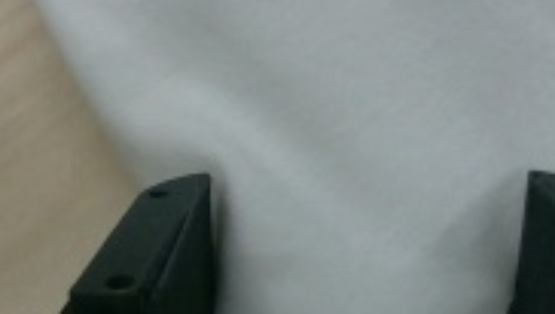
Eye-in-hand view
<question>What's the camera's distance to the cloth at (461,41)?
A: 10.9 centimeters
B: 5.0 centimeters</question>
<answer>A</answer>
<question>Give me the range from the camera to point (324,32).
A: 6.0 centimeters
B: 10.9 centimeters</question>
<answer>B</answer>
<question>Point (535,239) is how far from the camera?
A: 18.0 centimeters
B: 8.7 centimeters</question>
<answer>B</answer>
